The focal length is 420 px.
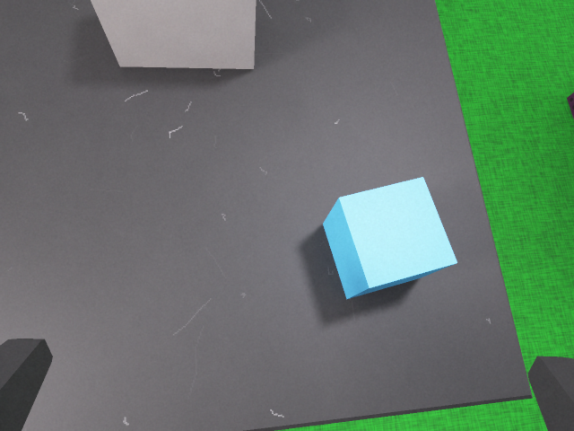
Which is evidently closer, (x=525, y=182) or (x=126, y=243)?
(x=126, y=243)

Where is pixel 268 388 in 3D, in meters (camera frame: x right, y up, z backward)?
(-0.009, -0.082, -0.202)

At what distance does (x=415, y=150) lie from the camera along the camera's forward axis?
0.248m

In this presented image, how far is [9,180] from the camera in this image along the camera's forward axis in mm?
221

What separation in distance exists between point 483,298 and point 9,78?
0.287 meters

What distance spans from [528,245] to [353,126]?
45.66 inches

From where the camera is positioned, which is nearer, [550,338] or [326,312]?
[326,312]

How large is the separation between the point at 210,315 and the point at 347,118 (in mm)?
135

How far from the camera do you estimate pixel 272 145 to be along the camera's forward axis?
241 millimetres

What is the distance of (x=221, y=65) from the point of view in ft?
0.813

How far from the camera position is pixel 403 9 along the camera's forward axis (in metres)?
0.279

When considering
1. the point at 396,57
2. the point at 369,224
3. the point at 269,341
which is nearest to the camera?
the point at 369,224

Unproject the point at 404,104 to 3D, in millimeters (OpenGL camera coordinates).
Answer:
(71, 67, -257)

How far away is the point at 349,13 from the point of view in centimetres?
27.4

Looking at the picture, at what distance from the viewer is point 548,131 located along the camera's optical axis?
1.325 m

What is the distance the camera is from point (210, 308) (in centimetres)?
21.1

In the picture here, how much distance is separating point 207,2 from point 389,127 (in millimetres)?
121

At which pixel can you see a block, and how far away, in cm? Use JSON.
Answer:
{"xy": [387, 237], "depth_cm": 18.6}
